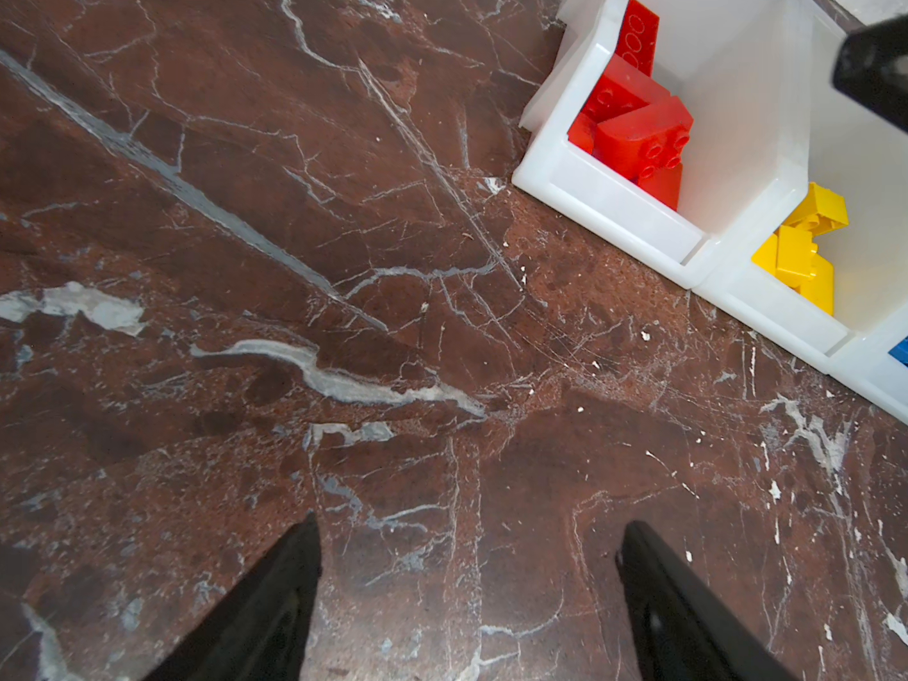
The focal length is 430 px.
lateral correction for the yellow brick at (819, 216) = Right
the red plastic brick at (640, 24) horizontal side vs hand = Right
fingers to the red plastic brick at (640, 24) forward along the approach axis = 26.4cm
